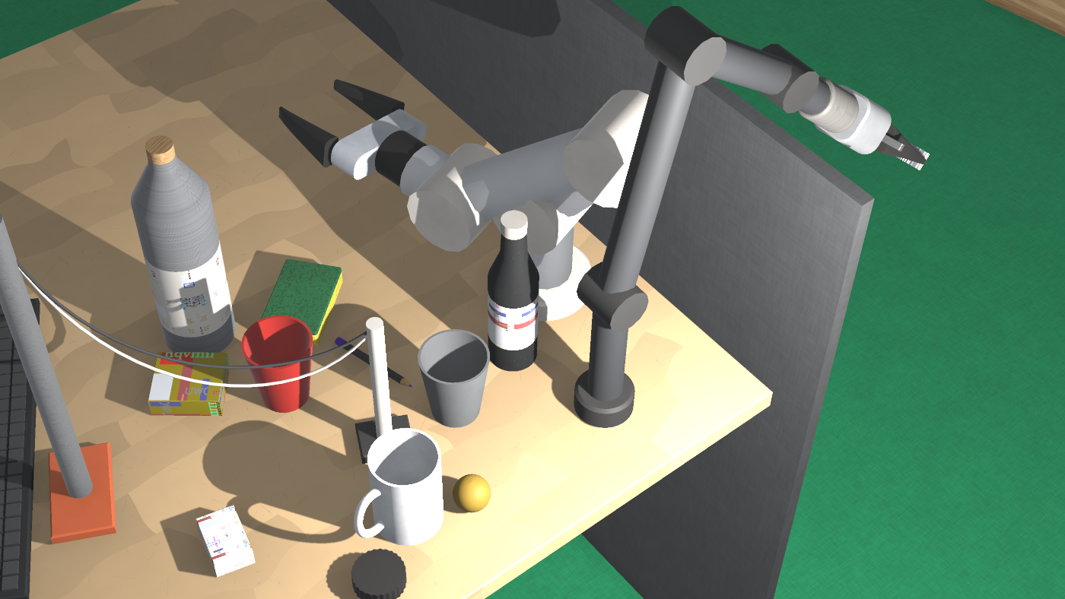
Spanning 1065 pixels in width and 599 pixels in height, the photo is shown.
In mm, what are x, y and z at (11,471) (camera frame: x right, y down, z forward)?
(-589, 195, 1747)

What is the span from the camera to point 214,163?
2117mm

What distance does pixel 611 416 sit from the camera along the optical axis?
5.917 ft

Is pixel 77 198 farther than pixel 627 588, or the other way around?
pixel 627 588

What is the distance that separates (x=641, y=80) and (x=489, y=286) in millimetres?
340

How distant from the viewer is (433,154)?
1.88 meters

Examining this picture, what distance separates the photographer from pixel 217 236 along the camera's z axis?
178.9cm

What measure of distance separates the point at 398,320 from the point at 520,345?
0.585 ft

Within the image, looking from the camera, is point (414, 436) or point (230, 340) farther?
point (230, 340)

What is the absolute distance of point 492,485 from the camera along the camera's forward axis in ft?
5.79

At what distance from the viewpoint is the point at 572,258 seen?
75.85 inches

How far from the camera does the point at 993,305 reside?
3.12 metres

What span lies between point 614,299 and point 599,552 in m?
1.13

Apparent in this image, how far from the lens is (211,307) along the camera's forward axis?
6.009ft

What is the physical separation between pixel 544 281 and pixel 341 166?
11.31 inches

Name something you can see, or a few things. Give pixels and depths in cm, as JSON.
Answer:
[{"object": "box", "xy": [186, 393], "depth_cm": 181.2}, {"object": "ball", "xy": [472, 492], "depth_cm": 171.2}]

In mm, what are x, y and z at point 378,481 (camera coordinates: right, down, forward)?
(-163, 193, 1636)

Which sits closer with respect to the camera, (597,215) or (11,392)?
(11,392)
